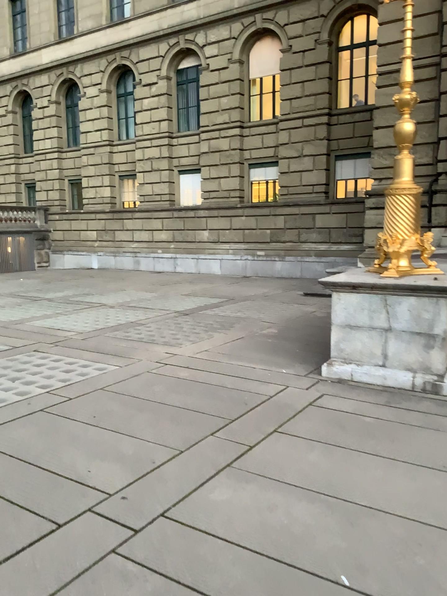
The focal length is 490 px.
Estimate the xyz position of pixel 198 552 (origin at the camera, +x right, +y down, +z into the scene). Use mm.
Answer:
(-129, 1359, 2580)

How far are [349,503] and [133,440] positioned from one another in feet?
5.78

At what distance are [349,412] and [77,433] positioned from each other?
2402 mm

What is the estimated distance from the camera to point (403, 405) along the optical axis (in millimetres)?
4676

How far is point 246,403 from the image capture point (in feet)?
15.7

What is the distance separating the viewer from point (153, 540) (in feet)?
8.79

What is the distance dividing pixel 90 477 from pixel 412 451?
2352mm

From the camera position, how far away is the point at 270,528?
110 inches

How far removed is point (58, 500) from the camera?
10.1 feet

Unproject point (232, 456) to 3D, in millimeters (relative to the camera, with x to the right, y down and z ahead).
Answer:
(76, 1227, 3680)

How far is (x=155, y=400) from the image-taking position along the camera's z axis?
4.86 meters

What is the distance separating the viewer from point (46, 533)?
8.96ft

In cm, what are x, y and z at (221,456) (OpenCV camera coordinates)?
(-1, 123, 368)

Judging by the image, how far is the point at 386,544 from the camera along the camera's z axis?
2635 millimetres

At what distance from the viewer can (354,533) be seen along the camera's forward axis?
8.98ft
